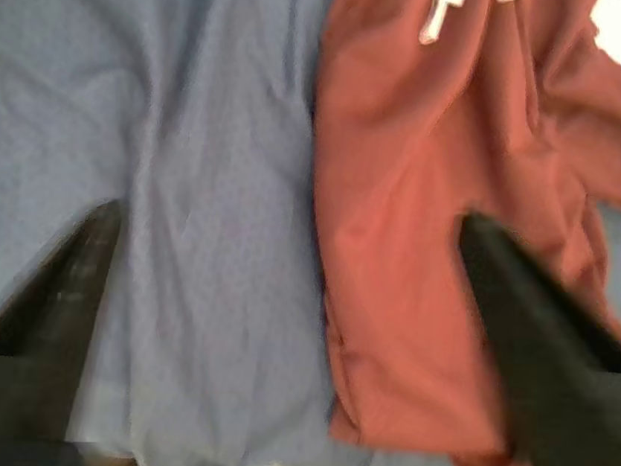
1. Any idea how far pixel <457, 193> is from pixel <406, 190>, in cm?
4.5 centimeters.
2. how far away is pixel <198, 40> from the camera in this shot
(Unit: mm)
246 millimeters.
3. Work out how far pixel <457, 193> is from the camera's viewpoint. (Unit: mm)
327 millimeters.
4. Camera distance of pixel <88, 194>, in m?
0.234 meters.
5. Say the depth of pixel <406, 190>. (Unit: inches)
11.8 inches.
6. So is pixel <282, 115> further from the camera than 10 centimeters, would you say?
Yes.
